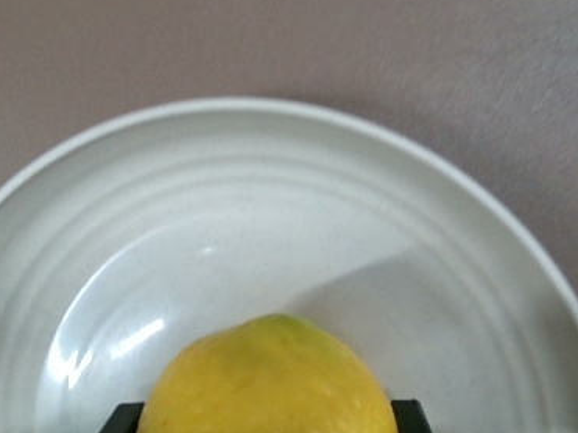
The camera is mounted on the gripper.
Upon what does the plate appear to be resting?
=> The plate appears to be resting on a plain brownish-grey surface.
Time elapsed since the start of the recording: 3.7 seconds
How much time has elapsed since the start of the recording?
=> The time elapsed since the start of the recording is 3.7 seconds.
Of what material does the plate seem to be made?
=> It seems to be made of a glossy material, such as glazed ceramic or plastic.
Judging by depth only, is the beige plate near (245, 201) nearer to the viewer than point (243, 366)? (yes/no)
=> No
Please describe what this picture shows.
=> The picture shows a rounded yellow object with a greenish tip, partly in view between two dark gripper tips, with a pale round plate behind it on a brownish-grey surface.
